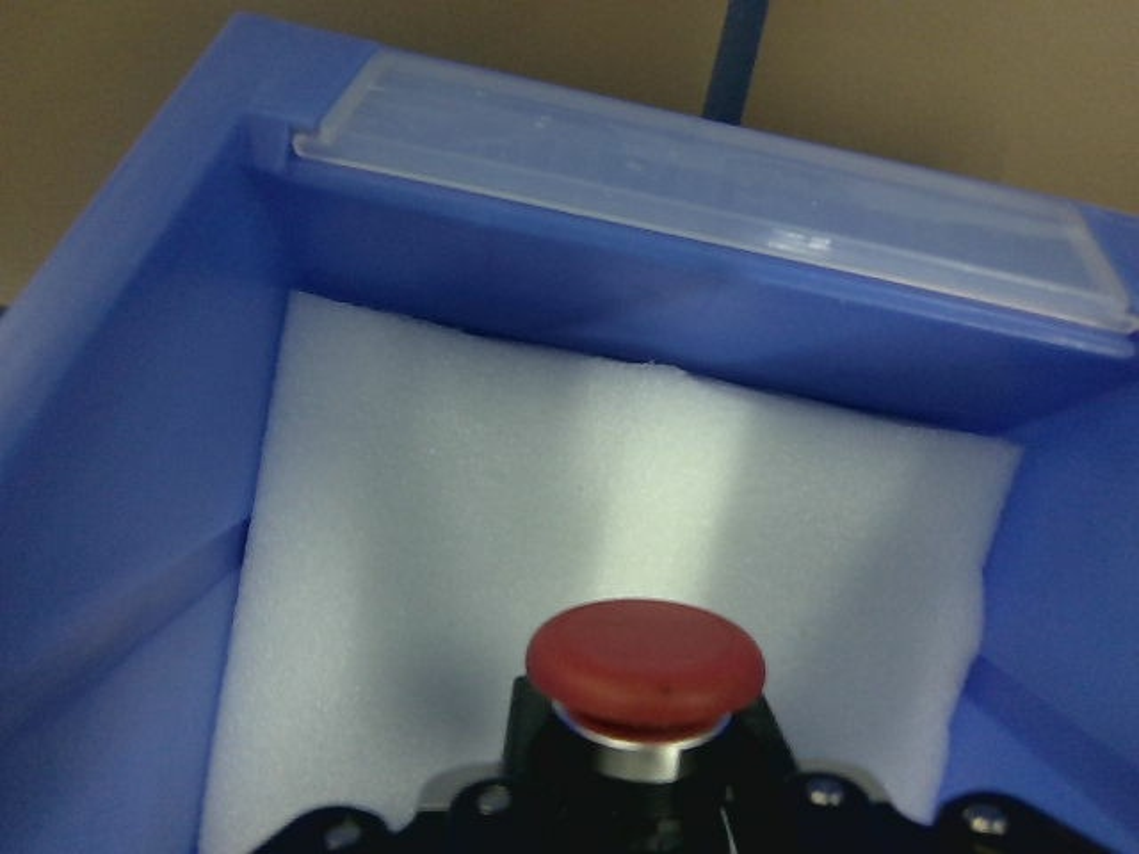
The estimated width of the red button at (638, 668) is 4.0 centimetres.
From the lens, the blue bin at (339, 168) is about 14.3 centimetres away.
As the crow flies, the blue bin at (339, 168) to the white foam at (460, 488) is 7.6 centimetres.
